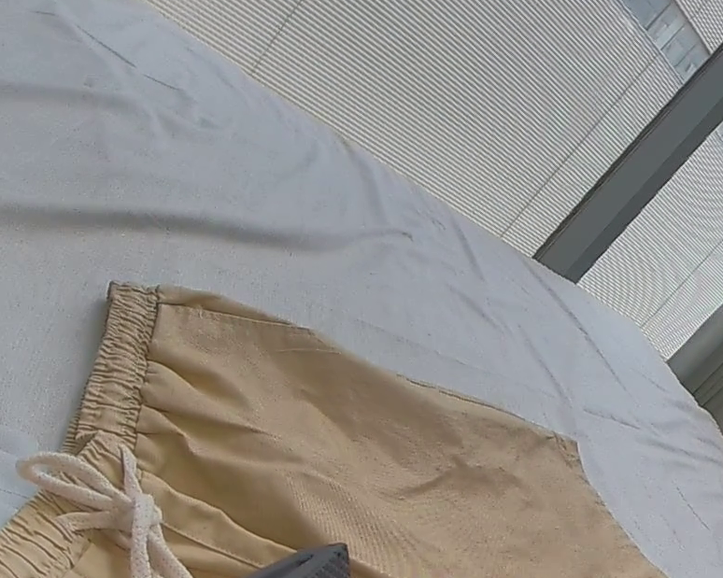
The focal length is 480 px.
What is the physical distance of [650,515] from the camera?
481 mm

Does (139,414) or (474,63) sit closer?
(139,414)

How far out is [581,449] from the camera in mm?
527

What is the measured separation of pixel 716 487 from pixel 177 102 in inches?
41.96

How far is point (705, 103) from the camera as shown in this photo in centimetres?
111.0

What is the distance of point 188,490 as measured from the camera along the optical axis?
0.240 meters

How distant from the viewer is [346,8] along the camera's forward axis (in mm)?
1033

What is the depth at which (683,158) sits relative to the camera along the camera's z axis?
3.874 ft

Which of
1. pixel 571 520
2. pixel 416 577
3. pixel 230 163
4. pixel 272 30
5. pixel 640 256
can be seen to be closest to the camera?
pixel 416 577

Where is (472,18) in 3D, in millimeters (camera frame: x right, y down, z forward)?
(220, -647, 1064)

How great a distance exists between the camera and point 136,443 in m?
0.247

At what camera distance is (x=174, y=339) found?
317 mm

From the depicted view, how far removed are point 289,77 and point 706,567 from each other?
1200 millimetres

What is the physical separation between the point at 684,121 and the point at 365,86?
907 mm

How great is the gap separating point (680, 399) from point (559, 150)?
777 millimetres

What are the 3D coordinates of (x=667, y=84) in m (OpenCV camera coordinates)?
(0.851, -0.634, 1.175)

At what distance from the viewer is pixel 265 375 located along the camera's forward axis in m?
0.351

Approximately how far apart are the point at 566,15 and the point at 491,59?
0.231m

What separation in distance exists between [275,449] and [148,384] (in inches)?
3.11

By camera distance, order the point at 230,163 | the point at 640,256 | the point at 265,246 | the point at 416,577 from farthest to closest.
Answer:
1. the point at 640,256
2. the point at 230,163
3. the point at 265,246
4. the point at 416,577

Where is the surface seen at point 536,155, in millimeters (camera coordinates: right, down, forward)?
(464, -378, 1265)

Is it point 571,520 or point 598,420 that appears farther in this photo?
point 598,420
